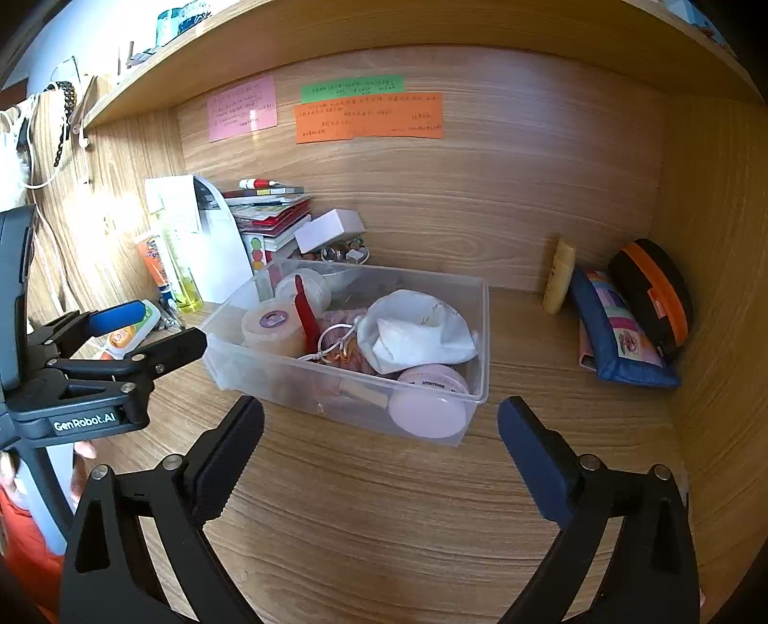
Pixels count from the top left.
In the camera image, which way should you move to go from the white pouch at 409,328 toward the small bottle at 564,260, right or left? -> right
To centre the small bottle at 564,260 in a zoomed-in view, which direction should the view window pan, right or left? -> right
